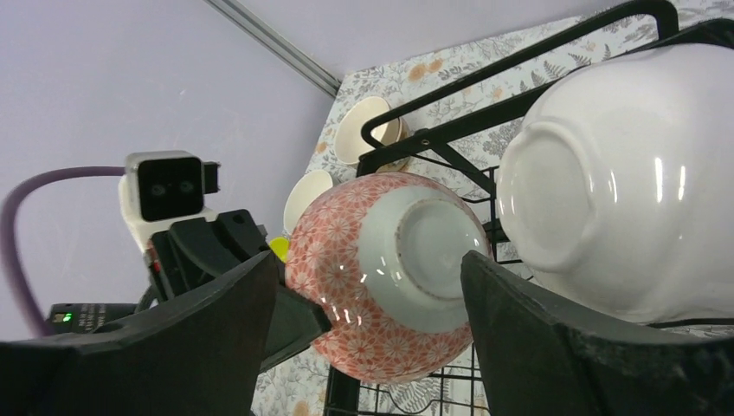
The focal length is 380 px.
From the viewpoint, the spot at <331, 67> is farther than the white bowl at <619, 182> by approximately 73.5 cm.
